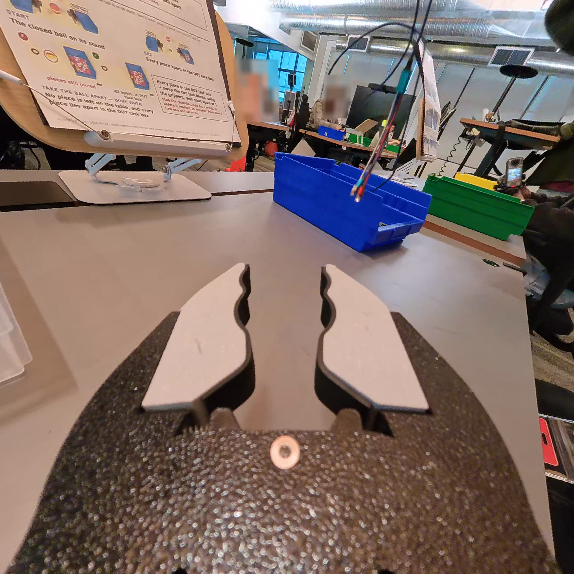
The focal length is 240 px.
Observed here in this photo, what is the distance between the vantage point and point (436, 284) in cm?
40.5

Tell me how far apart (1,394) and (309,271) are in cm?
30.2

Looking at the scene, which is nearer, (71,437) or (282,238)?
(71,437)

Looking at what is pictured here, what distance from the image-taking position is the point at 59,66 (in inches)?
10.46

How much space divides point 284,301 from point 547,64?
23.656 ft

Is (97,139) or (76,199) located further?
(76,199)

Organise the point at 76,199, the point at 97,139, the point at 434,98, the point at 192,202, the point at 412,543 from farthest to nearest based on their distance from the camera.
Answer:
the point at 434,98 > the point at 192,202 > the point at 76,199 > the point at 97,139 > the point at 412,543

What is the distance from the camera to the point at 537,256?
0.88m

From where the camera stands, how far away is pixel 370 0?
452.9cm

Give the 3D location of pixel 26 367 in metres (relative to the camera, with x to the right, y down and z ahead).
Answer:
(-0.177, 0.055, 0.163)

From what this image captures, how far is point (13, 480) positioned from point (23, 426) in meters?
0.03

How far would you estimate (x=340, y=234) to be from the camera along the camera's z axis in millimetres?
459

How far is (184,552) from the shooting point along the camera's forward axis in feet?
0.12

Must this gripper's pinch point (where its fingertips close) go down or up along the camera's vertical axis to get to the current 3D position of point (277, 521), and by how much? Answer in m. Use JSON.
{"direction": "down", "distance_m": 0.050}

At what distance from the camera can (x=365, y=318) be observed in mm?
89

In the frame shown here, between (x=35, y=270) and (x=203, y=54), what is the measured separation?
0.42 metres

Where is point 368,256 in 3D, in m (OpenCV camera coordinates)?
(0.147, -0.055, 0.437)

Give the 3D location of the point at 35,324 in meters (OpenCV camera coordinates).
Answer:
(-0.199, 0.030, 0.190)

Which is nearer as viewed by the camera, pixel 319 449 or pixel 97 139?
pixel 319 449

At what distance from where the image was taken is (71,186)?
1.289 feet

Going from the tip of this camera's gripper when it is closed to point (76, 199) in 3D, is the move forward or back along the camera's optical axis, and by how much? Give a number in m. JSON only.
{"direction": "forward", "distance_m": 0.231}

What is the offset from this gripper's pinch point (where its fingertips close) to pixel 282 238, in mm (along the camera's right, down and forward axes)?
(-8, -74, 278)

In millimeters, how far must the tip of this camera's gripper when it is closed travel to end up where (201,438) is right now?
103

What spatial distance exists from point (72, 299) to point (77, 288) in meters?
0.02

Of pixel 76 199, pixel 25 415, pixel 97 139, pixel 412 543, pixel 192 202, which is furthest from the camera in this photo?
pixel 192 202

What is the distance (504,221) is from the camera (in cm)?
67.5

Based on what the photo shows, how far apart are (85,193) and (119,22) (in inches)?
9.05
